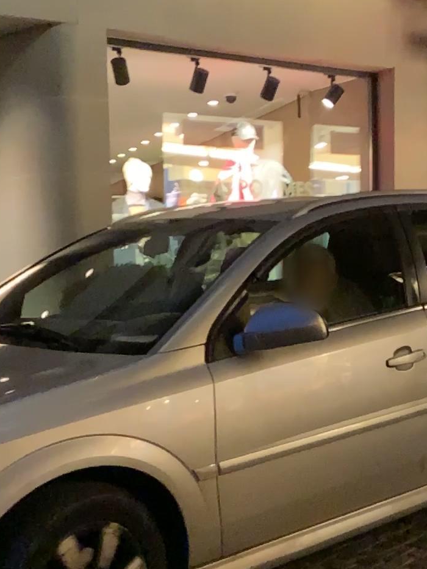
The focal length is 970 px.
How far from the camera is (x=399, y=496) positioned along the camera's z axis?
11.6 feet

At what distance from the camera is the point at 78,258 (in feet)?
13.1

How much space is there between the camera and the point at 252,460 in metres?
3.04

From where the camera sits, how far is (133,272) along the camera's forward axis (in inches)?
139

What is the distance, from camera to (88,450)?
2647mm

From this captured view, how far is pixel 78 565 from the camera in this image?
2.63 meters

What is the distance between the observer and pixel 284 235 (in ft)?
11.0

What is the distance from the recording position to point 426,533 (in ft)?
13.0

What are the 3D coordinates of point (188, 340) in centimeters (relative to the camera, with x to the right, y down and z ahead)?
(-8, 17, 298)

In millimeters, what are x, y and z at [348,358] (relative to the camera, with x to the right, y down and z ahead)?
(463, 257, 3303)

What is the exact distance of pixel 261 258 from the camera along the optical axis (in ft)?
10.6
